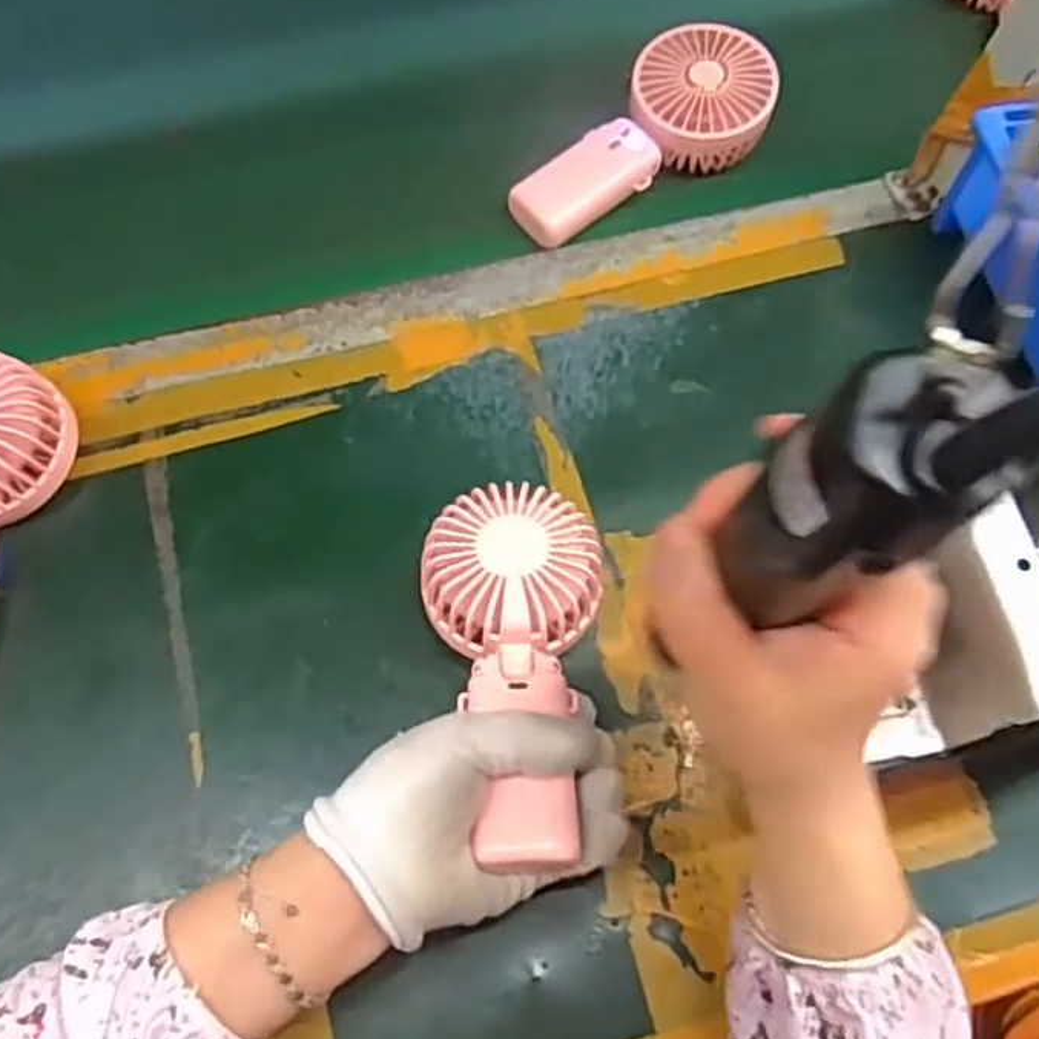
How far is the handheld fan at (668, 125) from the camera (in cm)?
55.4
